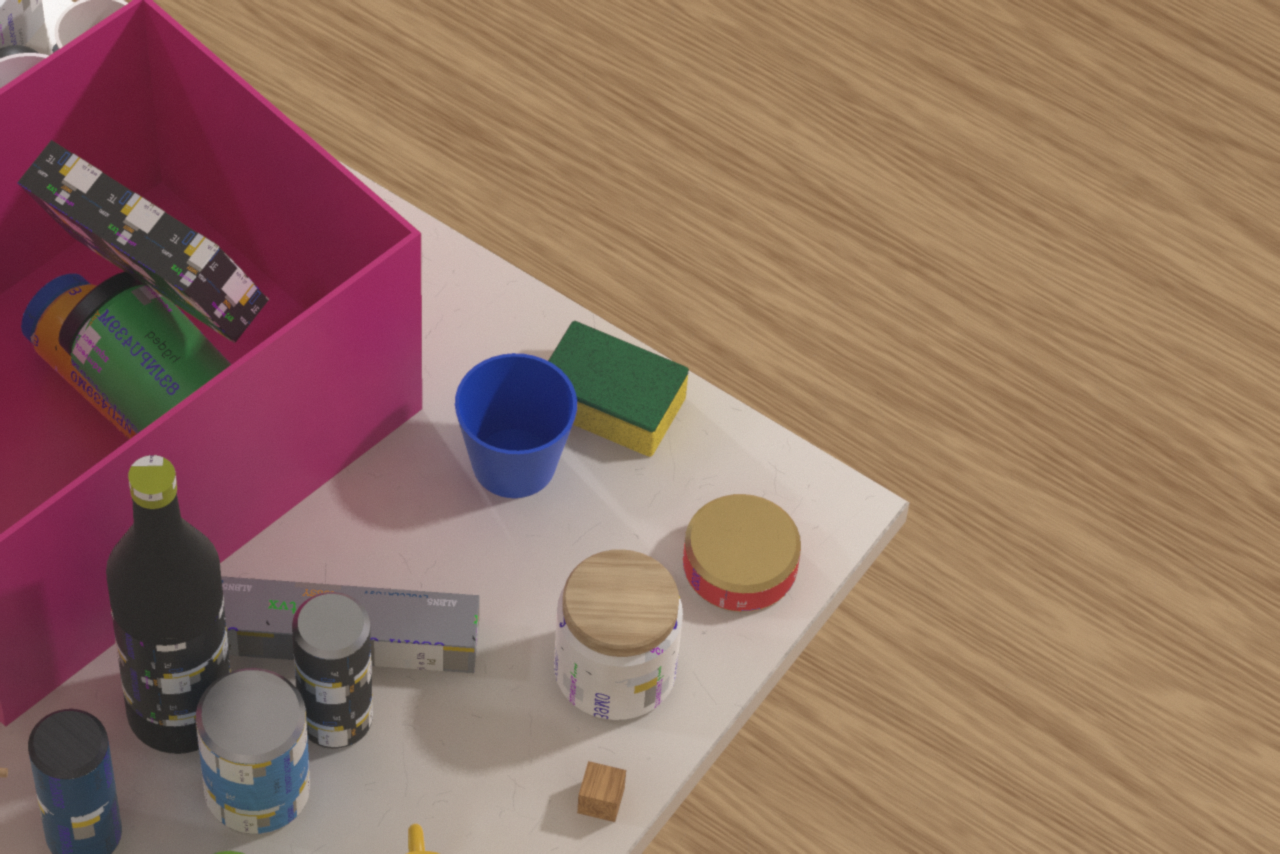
Operator: Can you measure the bottle at (165, 612) to the box at (143, 241) (feet)?
Robot: The distance of the bottle at (165, 612) from the box at (143, 241) is about 0.9 ft.
Operator: Tell me the distance from the viewpoint to the bottle at (165, 612). In feet, please.
Robot: Seen from the camera, the bottle at (165, 612) lies at a depth of 7.8 ft.
Operator: What's the range from the camera to the spot at pixel (616, 595) (feet)?
Robot: Looking through the camera, the spot at pixel (616, 595) is about 8.2 ft away.
Operator: Find which of the spot at pixel (953, 369) and the spot at pixel (606, 512) lies farther from the camera.
Robot: In this photo, of the spot at pixel (953, 369) and the spot at pixel (606, 512), the more distant one is the spot at pixel (953, 369).
Operator: What is the distance between the camera and the can at (334, 668) (feet)?
Robot: The can at (334, 668) has a depth from the camera of 8.0 ft.
Operator: Tell me how far into the scene the box at (143, 241) sits, measured from the camera. In feet, please.
Robot: The distance from the camera to the box at (143, 241) comes out to 8.1 ft.
Operator: How far away from the viewer does the spot at pixel (346, 385) sit (feet)?
Robot: From the viewpoint of this photo, the spot at pixel (346, 385) is 8.5 ft away.
